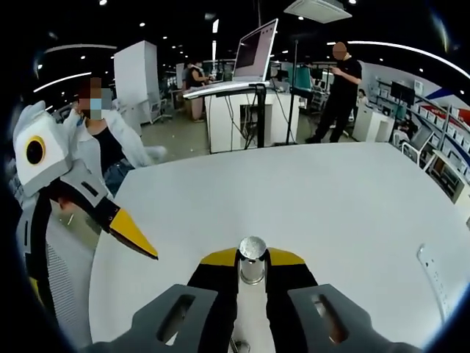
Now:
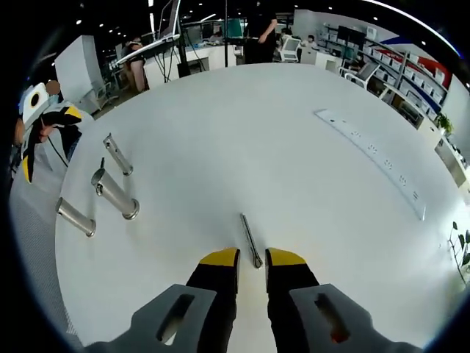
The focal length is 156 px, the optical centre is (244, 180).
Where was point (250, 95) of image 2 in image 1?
[368, 222]
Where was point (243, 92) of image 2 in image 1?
[360, 214]
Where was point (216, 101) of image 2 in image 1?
[337, 231]
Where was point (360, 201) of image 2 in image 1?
out of view
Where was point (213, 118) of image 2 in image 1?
[341, 272]
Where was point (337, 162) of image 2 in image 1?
out of view
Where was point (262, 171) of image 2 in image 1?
out of view
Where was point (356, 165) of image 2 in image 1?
out of view
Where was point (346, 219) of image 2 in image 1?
out of view
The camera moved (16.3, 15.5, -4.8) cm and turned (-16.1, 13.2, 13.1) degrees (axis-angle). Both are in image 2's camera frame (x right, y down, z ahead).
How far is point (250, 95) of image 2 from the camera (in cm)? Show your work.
In image 1: (368, 222)
Lens distortion: too large to triangulate
Estimated depth: about 31.3 cm
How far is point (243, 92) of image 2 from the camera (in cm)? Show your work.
In image 1: (360, 214)
Lens distortion: too large to triangulate
Estimated depth: about 32.4 cm
